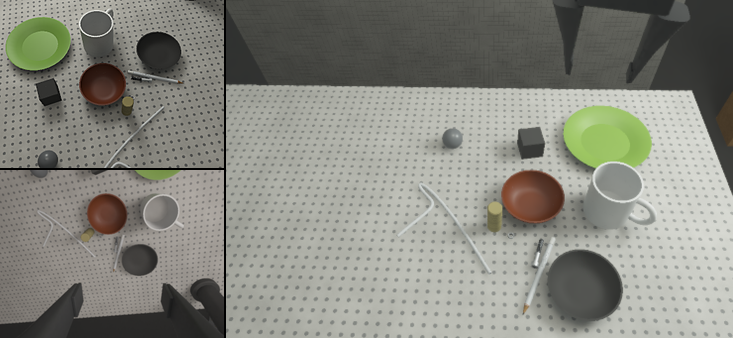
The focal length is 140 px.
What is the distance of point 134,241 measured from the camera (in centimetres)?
41.4

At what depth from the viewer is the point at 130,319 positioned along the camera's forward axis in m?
1.71

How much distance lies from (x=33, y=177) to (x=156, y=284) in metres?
0.49

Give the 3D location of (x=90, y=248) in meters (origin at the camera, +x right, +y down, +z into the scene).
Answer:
(-0.068, -0.017, 0.440)

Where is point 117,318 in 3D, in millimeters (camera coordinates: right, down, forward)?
(72, 798, 1725)

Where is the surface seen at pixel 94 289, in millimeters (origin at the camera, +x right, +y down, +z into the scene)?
(-64, 131, 511)

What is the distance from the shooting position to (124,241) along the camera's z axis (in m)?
0.42

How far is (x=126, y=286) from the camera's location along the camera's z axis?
1.605 ft

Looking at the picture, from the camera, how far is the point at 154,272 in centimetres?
45.2

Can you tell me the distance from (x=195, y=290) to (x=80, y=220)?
43.5 centimetres

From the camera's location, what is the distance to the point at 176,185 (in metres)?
0.33

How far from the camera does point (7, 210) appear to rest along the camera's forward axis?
1.365 feet

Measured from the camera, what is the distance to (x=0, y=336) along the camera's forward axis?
6.912 feet

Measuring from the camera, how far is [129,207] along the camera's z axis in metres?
0.37
